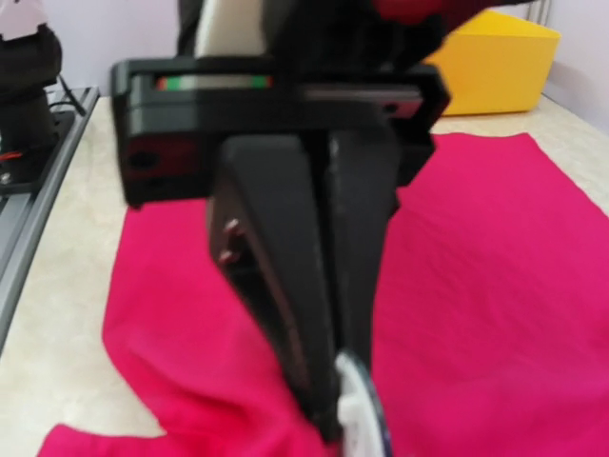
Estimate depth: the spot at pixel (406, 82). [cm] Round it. Roughly 15 cm.
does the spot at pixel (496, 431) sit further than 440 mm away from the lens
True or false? False.
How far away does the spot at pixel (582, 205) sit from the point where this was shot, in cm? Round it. Roughly 45 cm.
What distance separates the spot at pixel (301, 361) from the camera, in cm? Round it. Roughly 12 cm.
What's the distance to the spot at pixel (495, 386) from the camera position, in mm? Roughly 263 mm.
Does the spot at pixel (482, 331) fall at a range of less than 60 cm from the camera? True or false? True.
